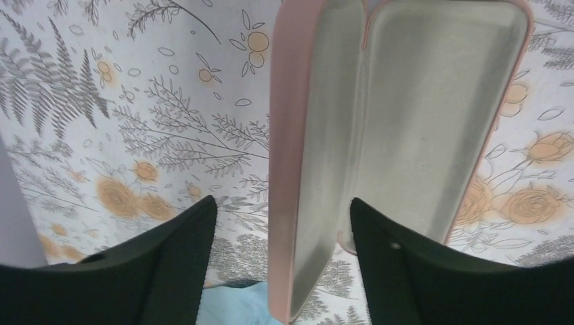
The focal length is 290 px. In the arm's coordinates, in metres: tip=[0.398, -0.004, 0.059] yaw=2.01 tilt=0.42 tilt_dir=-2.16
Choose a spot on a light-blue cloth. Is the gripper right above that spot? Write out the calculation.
Light-blue cloth: pixel (232, 306)
Going straight down, the gripper lands at: (284, 202)
Gap right in the picture ≈ -0.071 m
Gap up in the picture ≈ -0.189 m
Picture right, in the arm's axes = (cos(yaw), sin(yaw)) = (cos(2.01), sin(2.01)) = (-0.425, 0.905)
Picture up, in the arm's axes = (-sin(yaw), cos(yaw)) = (-0.905, -0.425)
Move = gap right * picture right + gap up * picture up = -0.071 * (-0.425, 0.905) + (-0.189) * (-0.905, -0.425) = (0.201, 0.016) m
New position = tip + move = (0.398, -0.004) + (0.201, 0.016) = (0.599, 0.012) m
Distance to move = sqrt(0.201^2 + 0.016^2) = 0.202 m
Lined up (within 0.02 m)? 0.202 >= 0.02, so no
